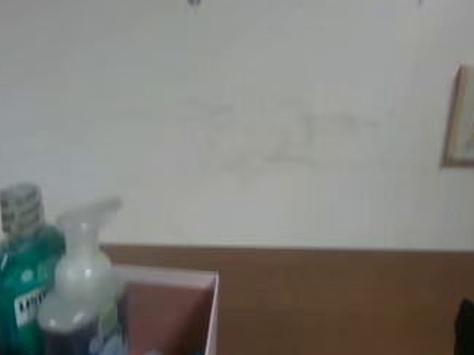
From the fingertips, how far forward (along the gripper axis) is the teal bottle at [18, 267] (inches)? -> 8.8 inches
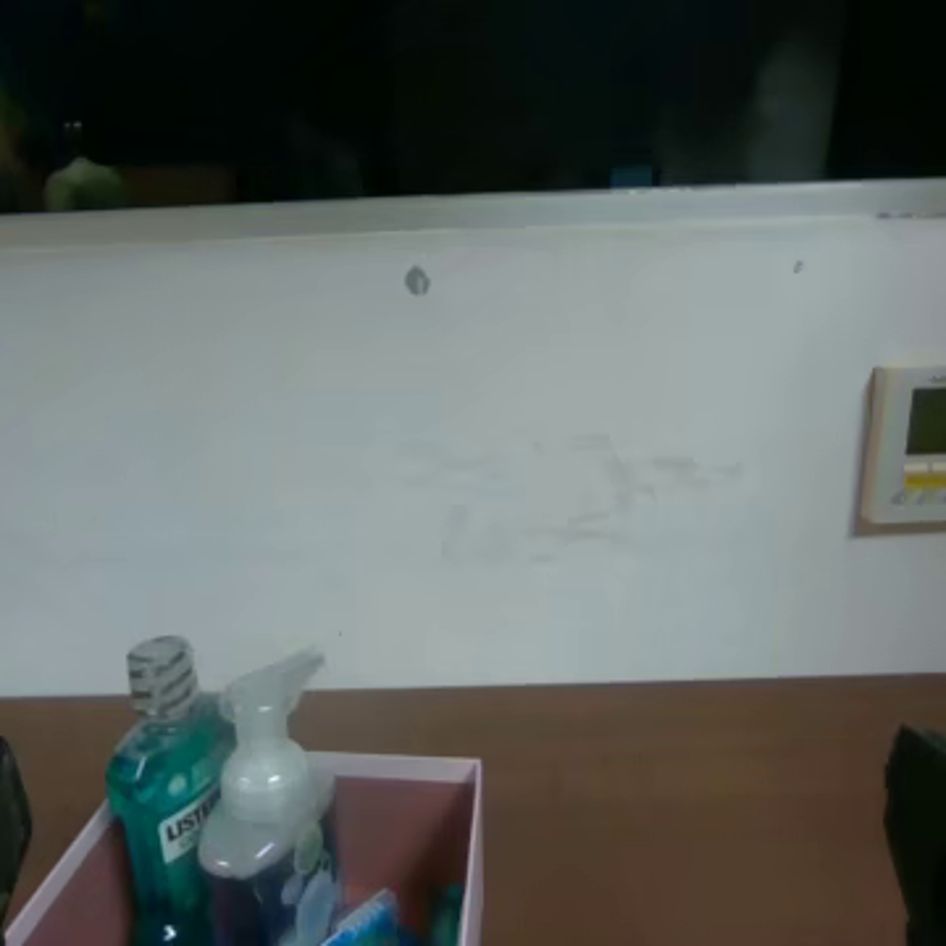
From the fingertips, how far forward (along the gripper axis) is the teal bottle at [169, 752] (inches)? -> 9.8 inches
